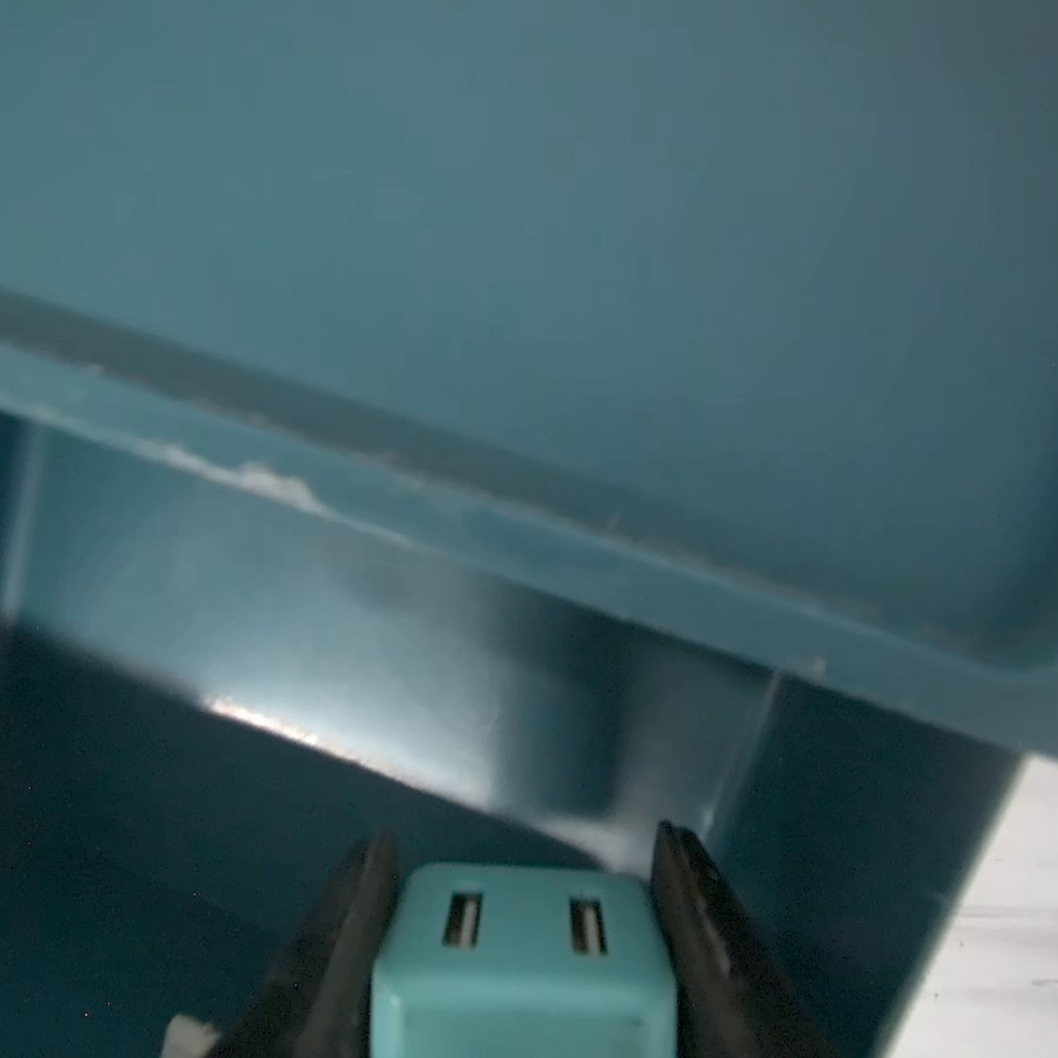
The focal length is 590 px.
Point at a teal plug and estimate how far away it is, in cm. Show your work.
Location: (525, 957)
Endpoints: (376, 961), (669, 961)
Span in pixels = 669 - 376 = 293 px
True span: about 3.5 cm
Depth = focal length * true span / span in pixels = 590 * 3.5 / 293 = 7.0 cm
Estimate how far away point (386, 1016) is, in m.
0.067
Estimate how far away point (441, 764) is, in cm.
13.5
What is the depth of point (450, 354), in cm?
5.6
